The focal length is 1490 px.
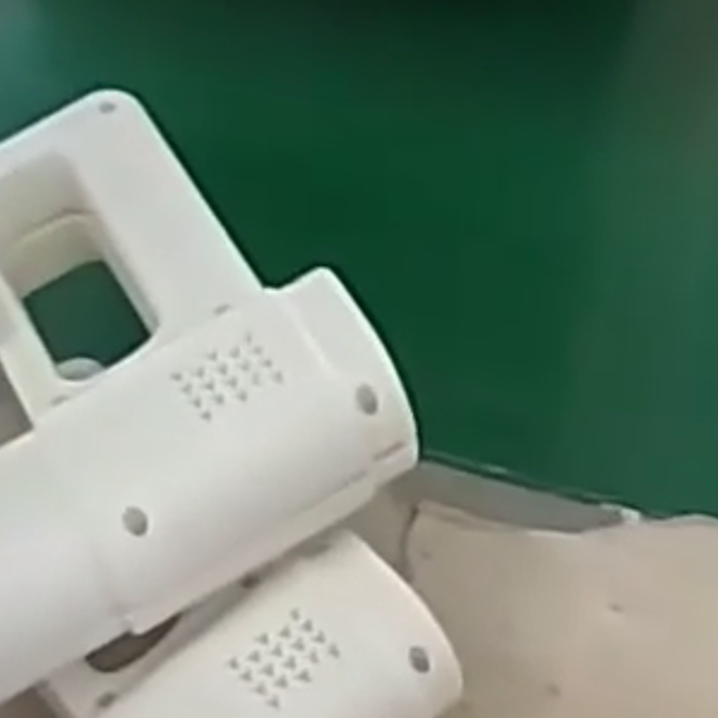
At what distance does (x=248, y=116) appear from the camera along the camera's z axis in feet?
2.745

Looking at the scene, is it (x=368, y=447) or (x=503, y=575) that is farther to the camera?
(x=503, y=575)

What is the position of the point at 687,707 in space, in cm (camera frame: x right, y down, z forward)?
(10.9, 11.5, 48.3)

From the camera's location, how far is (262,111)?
83.7 centimetres

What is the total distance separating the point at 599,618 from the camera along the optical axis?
50.9 centimetres

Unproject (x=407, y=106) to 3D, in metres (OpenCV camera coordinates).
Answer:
(0.027, -0.137, 0.842)

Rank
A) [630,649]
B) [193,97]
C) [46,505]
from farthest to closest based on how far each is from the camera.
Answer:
[193,97]
[630,649]
[46,505]

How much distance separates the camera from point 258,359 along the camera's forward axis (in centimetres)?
44.8

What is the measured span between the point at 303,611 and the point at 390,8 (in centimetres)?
48.9

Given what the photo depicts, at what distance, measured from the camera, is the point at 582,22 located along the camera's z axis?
2.826 ft

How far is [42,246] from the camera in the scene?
0.556 metres

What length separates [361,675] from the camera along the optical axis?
17.24 inches

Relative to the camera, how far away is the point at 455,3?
0.856 metres

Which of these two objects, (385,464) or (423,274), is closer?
(385,464)

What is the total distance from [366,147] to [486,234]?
84 mm

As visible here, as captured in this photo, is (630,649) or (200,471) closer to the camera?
(200,471)

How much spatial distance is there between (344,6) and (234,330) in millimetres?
440

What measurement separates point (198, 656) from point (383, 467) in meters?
0.080

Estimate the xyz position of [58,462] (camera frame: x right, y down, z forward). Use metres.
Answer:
(-0.087, 0.030, 0.431)

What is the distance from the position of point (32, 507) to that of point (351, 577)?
0.099 metres

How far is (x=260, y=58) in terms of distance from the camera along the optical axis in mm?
846

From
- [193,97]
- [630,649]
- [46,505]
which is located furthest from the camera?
[193,97]

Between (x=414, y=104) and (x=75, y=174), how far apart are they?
13.54 inches
